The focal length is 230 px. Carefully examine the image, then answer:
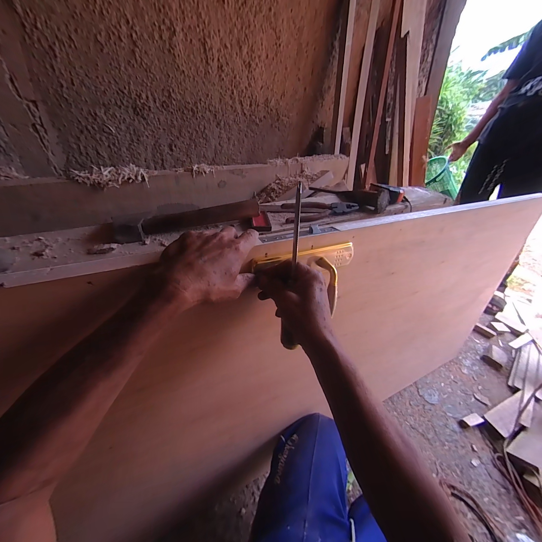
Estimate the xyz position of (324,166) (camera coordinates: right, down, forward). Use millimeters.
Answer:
(221, -430, 956)

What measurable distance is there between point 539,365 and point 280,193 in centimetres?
139.9

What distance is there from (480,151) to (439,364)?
1158mm

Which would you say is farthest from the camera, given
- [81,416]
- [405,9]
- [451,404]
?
[405,9]

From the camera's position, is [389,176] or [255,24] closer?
[255,24]

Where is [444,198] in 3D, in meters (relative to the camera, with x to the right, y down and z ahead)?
(0.540, -0.227, 0.726)

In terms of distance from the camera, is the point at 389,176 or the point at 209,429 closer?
the point at 209,429

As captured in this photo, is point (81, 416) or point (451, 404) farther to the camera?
point (451, 404)

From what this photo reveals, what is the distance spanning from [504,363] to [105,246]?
1.589 metres

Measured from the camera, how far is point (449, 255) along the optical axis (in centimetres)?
61.0

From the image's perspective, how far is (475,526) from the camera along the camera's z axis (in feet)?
2.148

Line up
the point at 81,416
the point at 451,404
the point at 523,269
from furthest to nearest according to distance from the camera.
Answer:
the point at 523,269, the point at 451,404, the point at 81,416

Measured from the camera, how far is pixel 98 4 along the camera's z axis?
649mm

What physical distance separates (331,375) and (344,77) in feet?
4.066

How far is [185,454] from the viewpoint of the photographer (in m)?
0.458

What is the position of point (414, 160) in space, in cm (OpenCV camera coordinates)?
(82.6, -63.7, 133.5)

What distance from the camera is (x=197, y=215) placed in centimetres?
46.4

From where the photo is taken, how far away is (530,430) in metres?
0.824

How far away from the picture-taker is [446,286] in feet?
2.266

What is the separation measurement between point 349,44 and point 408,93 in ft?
1.197

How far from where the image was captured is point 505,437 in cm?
82.2

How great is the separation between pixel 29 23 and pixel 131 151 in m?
0.349

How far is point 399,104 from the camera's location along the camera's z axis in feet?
3.727
